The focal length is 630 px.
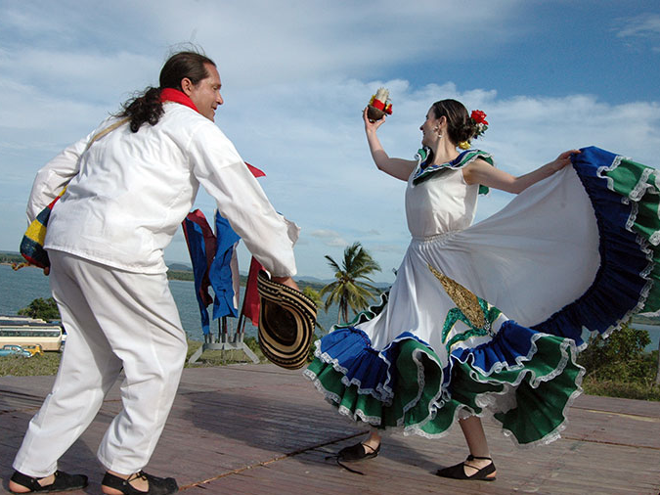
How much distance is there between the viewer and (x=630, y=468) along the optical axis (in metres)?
3.63

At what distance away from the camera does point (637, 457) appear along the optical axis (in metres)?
3.91

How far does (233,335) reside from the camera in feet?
36.7

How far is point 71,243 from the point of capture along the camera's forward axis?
2480 mm

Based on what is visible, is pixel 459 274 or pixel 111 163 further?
pixel 459 274

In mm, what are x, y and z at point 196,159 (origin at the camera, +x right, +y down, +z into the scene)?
(-543, -355, 2574)

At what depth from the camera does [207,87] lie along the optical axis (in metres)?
2.90

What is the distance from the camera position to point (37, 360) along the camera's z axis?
10833mm

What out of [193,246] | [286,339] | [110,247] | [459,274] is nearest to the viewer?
[110,247]

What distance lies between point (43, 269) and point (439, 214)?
6.80 ft

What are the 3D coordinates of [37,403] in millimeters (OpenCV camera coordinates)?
(-2095, 1118, 4576)

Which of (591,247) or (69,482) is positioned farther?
(591,247)

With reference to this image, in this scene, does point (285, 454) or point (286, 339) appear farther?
point (285, 454)

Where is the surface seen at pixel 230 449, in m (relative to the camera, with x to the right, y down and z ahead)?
(-0.56, 1.14, 3.60)

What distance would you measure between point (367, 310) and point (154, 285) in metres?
1.46

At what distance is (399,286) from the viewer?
3.66 m

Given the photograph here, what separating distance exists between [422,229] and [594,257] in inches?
37.2

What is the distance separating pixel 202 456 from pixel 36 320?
7353 cm

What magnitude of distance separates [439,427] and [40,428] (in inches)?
68.5

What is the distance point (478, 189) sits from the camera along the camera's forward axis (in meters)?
3.76

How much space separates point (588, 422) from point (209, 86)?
4042 millimetres

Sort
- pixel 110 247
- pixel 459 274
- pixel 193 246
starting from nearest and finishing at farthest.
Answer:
1. pixel 110 247
2. pixel 459 274
3. pixel 193 246

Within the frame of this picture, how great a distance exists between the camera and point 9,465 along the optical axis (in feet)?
9.79
